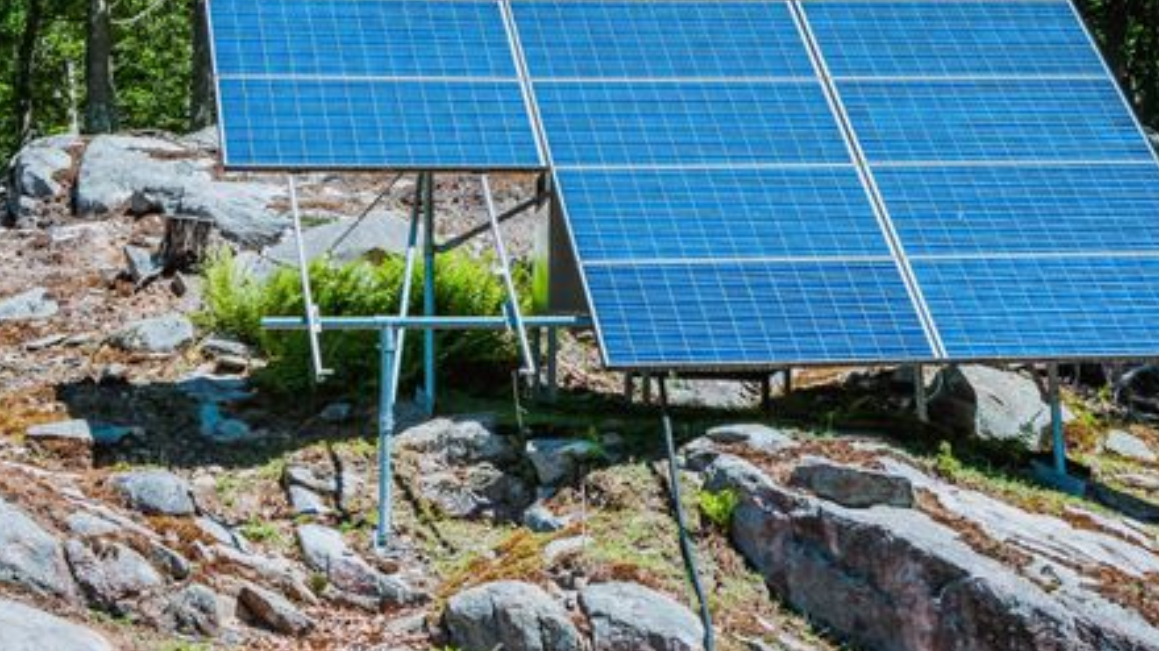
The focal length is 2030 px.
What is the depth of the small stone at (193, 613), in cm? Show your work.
Opposite edges: (163, 610), (224, 610)
True size ≈ 30.7 cm
Size in pixels = 224 − 163 = 61 px
Depth = focal length × true size / size in pixels = 2030 × 30.7 / 61 = 1021.7 cm
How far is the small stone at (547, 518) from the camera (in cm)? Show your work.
Opposite edges: (526, 508), (563, 530)
True size ≈ 25.5 cm
Size in pixels = √((563 − 526)² + (530 − 508)²) = 43 px
Depth = focal length × true size / size in pixels = 2030 × 25.5 / 43 = 1203.8 cm
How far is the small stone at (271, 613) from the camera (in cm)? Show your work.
Opposite edges: (237, 595), (310, 630)
True size ≈ 42.2 cm
Size in pixels = √((310 − 237)² + (630 − 595)²) = 81 px
Depth = focal length × true size / size in pixels = 2030 × 42.2 / 81 = 1057.6 cm
